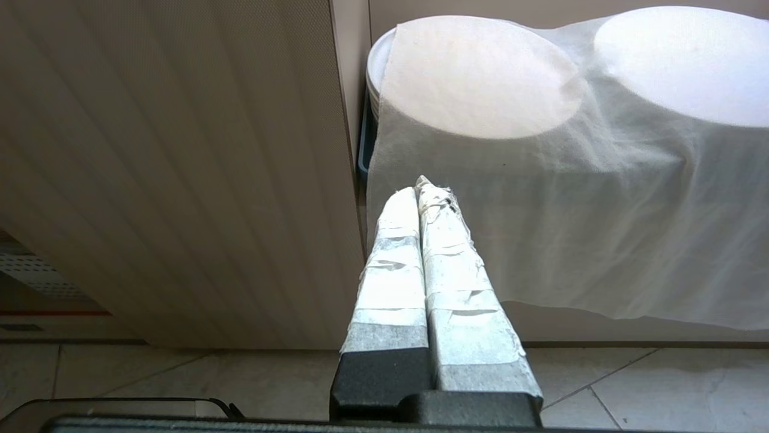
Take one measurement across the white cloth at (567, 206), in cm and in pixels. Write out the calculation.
True span ≈ 38.5 cm
Edge pixels: (567, 25), (567, 308)
Span in pixels = 308 - 25 = 283 px
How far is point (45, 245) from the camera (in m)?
0.458
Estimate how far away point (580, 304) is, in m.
0.540
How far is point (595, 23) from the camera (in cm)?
49.6
